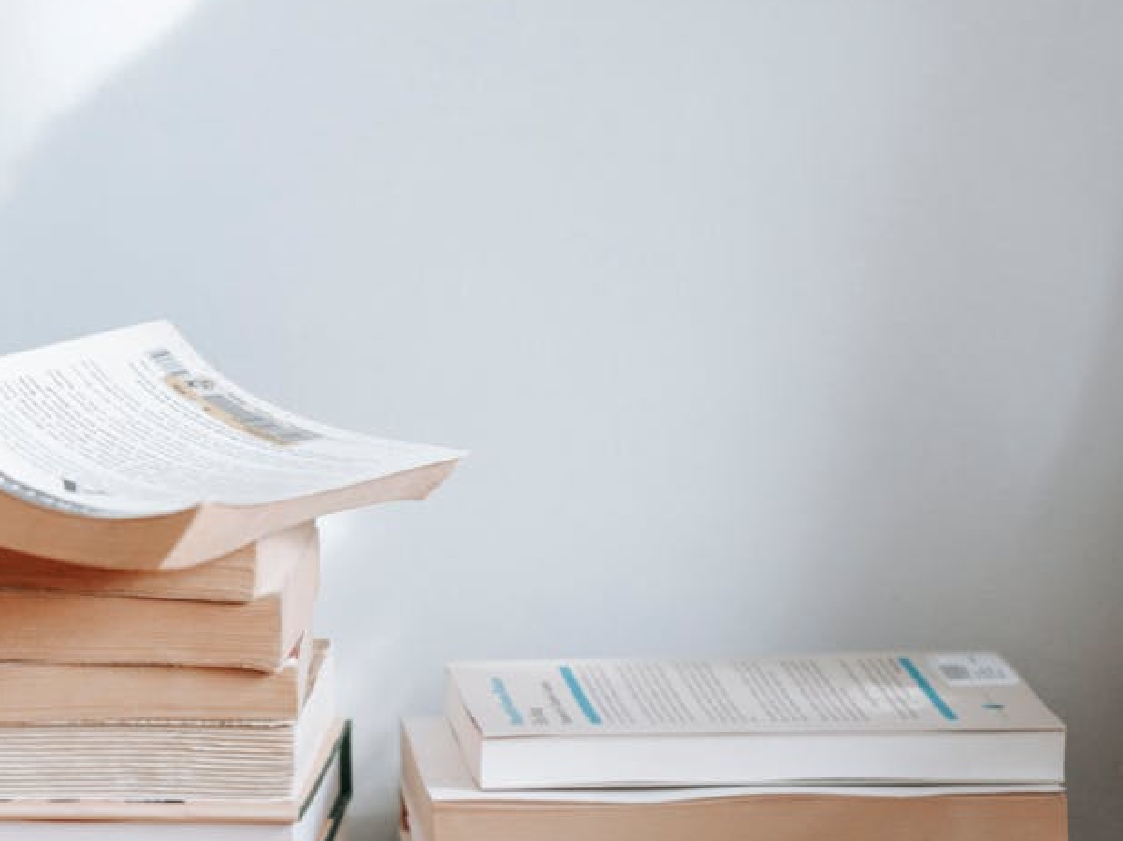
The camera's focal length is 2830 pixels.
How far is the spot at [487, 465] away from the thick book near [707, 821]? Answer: 20.2 centimetres
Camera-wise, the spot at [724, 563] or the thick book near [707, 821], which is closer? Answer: The thick book near [707, 821]
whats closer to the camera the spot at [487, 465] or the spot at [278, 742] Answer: The spot at [278, 742]
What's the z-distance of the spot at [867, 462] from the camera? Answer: 105.1 centimetres
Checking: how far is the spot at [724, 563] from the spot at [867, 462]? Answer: 6.5 centimetres
